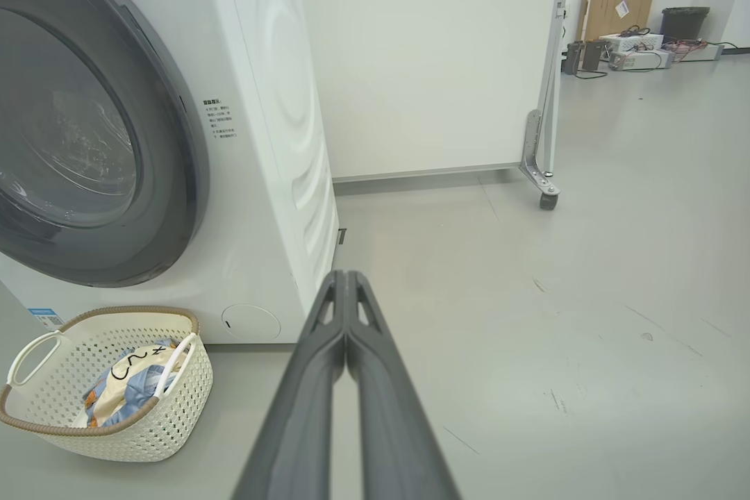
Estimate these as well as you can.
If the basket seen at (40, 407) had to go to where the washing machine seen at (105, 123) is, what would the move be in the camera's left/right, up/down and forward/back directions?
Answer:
Right by 15.8 cm, up by 42.4 cm and back by 7.0 cm.
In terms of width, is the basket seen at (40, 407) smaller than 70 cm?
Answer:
Yes.
